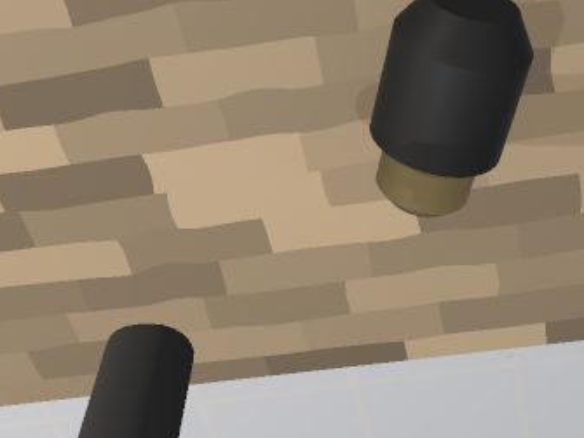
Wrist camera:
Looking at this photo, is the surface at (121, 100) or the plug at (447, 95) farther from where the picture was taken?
the surface at (121, 100)

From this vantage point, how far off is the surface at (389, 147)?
Roughly 16.3 centimetres.

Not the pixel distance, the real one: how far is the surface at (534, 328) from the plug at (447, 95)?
I'd say 8.6 centimetres.

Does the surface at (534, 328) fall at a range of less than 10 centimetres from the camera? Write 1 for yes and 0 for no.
0

